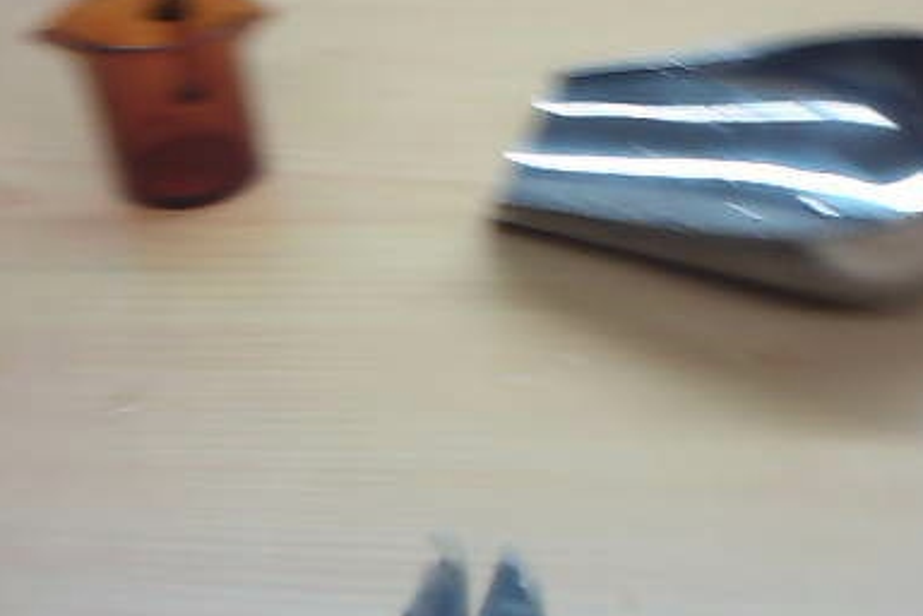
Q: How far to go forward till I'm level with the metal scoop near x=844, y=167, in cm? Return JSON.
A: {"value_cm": 24.4}
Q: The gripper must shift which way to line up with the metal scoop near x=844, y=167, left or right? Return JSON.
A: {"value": "right"}
